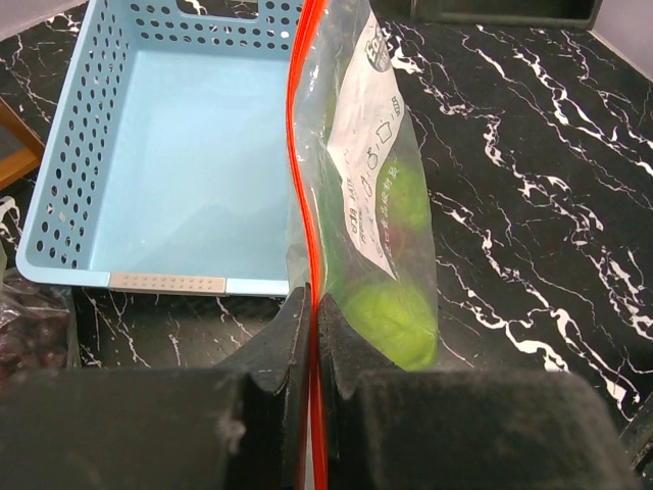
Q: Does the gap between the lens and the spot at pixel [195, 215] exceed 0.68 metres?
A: No.
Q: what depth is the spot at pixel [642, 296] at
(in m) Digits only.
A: 0.395
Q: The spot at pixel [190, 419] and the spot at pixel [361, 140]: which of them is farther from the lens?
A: spot at pixel [361, 140]
